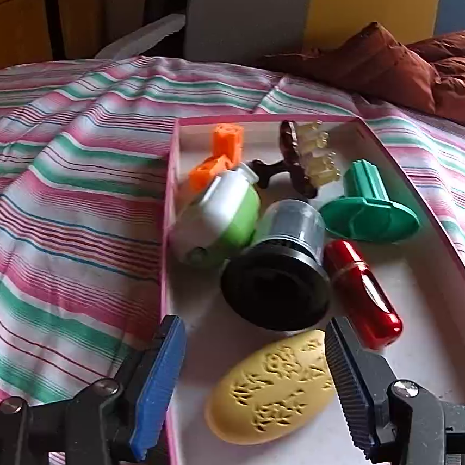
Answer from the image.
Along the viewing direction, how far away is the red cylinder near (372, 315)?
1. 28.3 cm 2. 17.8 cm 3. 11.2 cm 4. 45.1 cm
2.
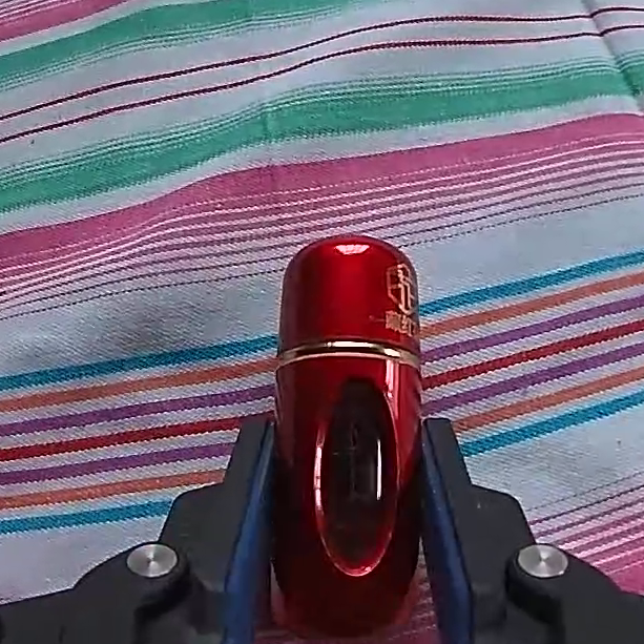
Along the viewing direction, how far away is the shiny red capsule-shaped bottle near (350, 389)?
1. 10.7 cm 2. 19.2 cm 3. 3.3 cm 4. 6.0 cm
1.
